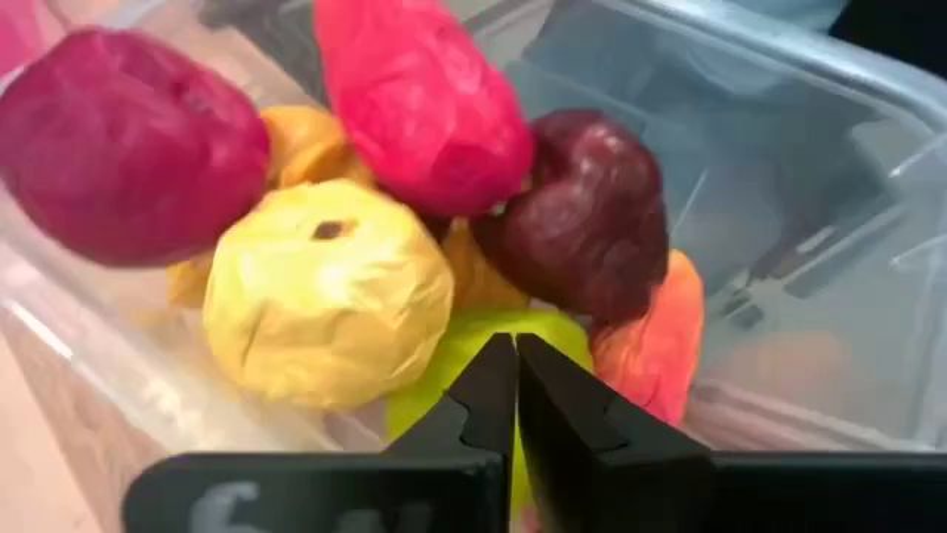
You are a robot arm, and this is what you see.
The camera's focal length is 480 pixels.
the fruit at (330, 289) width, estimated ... 6.0 cm
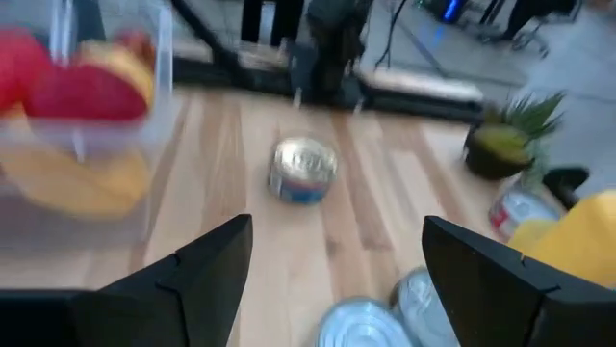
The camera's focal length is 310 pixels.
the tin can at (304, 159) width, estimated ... 7.6 cm
